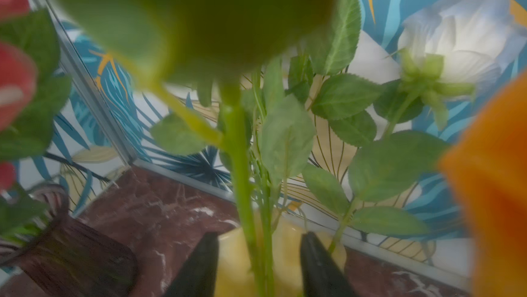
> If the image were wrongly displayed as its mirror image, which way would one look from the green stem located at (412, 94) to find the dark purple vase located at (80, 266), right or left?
right
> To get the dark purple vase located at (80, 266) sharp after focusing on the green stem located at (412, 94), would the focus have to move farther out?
yes
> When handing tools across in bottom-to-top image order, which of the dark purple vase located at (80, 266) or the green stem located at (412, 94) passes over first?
the dark purple vase
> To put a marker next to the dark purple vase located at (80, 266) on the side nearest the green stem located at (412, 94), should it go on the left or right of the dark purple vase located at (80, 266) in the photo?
right
